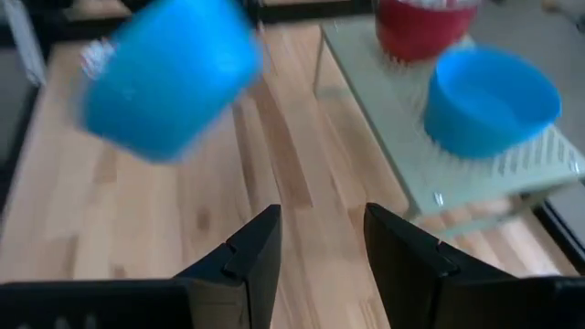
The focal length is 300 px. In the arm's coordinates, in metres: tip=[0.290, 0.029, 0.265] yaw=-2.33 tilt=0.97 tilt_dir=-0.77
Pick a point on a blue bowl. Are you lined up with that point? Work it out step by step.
Blue bowl: pixel (494, 100)
Spot straight below the gripper: (303, 320)
Gap right in the picture ≈ 0.221 m
Gap up in the picture ≈ 0.209 m
Picture right, in the arm's axes = (cos(yaw), sin(yaw)) = (cos(-2.33), sin(-2.33)) = (-0.688, -0.725)
Picture up, in the arm's axes = (-sin(yaw), cos(yaw)) = (0.725, -0.688)
Move = gap right · picture right + gap up · picture up = 0.221 · (-0.688, -0.725) + 0.209 · (0.725, -0.688) = (-0.001, -0.304) m
Goal = tip + move = (0.290, 0.029) + (-0.001, -0.304) = (0.289, -0.275) m
Length of the move = √((-0.001)² + (-0.304)²) = 0.304 m
Lined up (within 0.02 m)? 0.304 ≥ 0.02, so no
